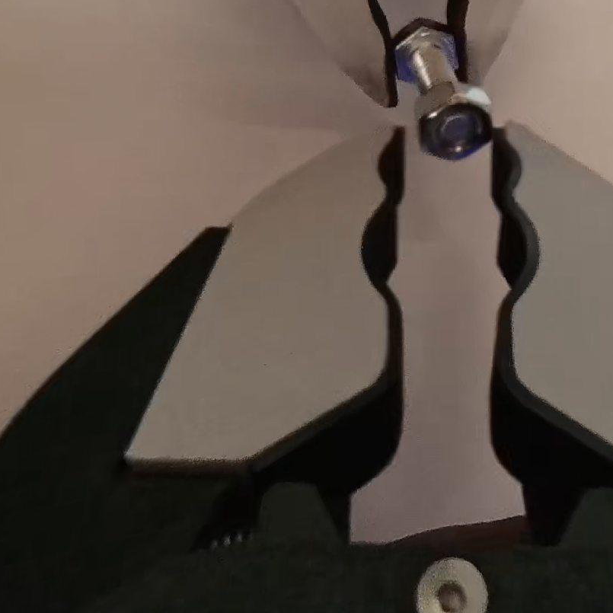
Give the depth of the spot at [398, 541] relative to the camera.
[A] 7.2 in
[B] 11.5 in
A
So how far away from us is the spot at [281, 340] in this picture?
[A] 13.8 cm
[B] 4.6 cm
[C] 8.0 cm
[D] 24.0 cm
C
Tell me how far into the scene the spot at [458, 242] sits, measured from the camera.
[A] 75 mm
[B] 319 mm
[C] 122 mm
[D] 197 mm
D
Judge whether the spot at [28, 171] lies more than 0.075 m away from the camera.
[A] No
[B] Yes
B
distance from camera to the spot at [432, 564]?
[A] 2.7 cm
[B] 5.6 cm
B
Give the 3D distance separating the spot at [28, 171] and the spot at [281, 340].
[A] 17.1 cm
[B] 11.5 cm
B
